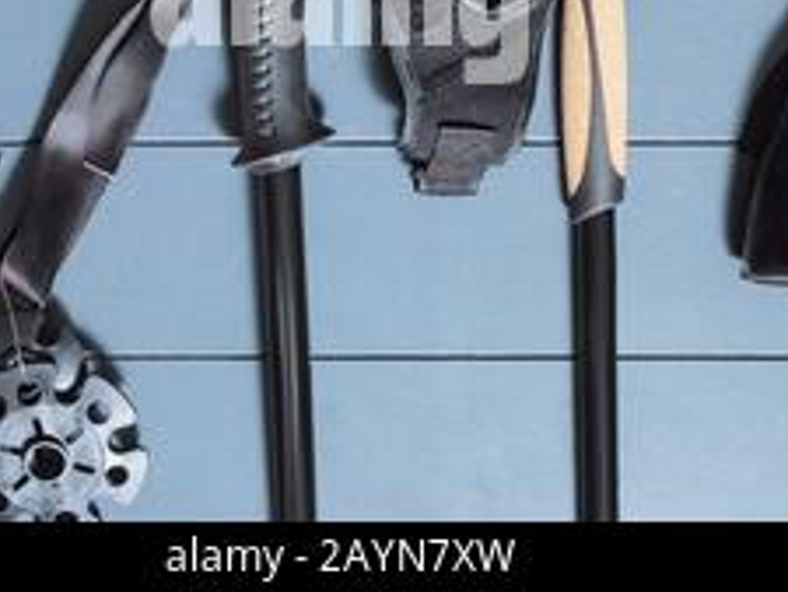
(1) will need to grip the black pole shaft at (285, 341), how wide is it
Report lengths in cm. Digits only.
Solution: 1.8
